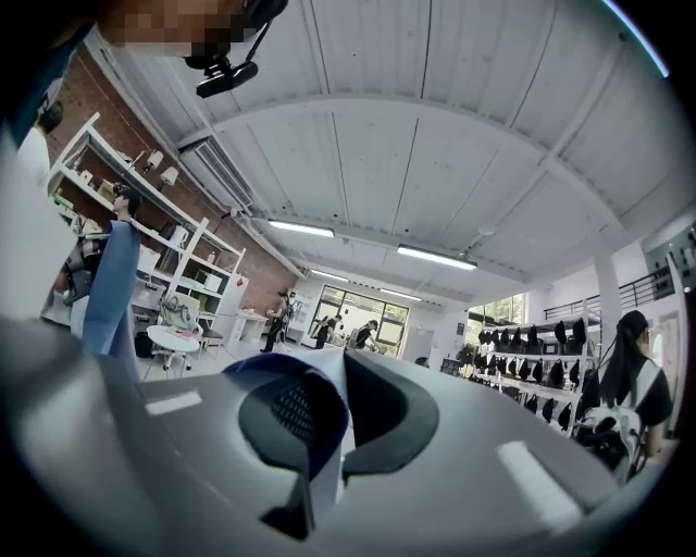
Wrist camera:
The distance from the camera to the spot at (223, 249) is 3.0 metres.
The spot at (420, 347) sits 5.1 metres from the camera.
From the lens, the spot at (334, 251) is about 4.2 metres away.
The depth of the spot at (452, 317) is 5.3 metres.
